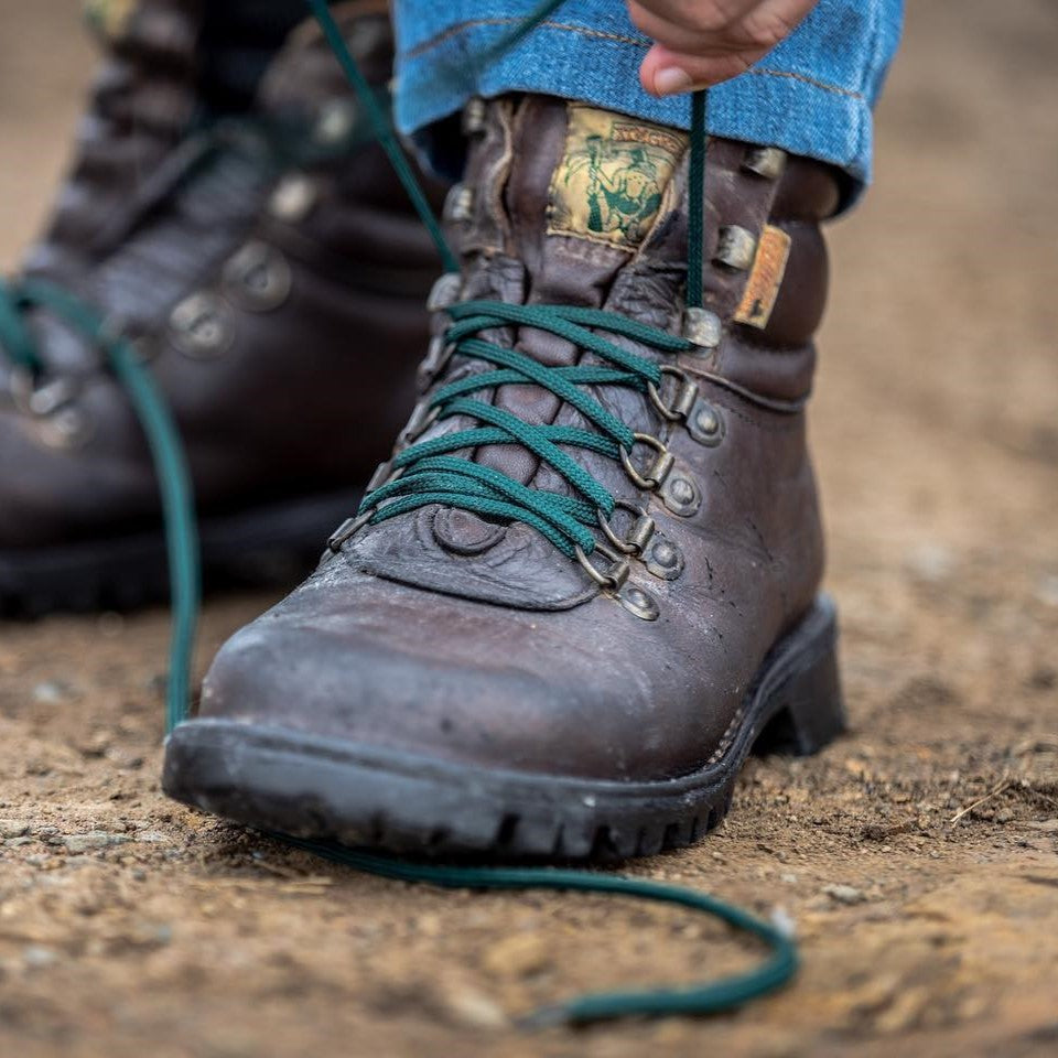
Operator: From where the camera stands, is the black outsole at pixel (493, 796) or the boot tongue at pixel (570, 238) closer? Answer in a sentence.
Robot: Looking at the black outsole at pixel (493, 796) and the boot tongue at pixel (570, 238), the camera sits closer to the black outsole.
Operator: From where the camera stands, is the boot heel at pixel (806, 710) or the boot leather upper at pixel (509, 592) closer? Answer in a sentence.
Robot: Looking at the boot heel at pixel (806, 710) and the boot leather upper at pixel (509, 592), the camera sits closer to the boot leather upper.
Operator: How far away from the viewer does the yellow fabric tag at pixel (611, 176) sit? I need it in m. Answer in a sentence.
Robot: Seen from the camera, the yellow fabric tag at pixel (611, 176) lies at a depth of 0.654 m.
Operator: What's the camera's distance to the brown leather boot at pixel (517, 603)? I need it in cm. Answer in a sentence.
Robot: In this image, the depth of the brown leather boot at pixel (517, 603) is roughly 61.1 cm.
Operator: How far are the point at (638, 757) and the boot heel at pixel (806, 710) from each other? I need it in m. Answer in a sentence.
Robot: The actual distance between the point at (638, 757) and the boot heel at pixel (806, 710) is close to 0.132 m.
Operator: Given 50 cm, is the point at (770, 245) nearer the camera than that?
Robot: no
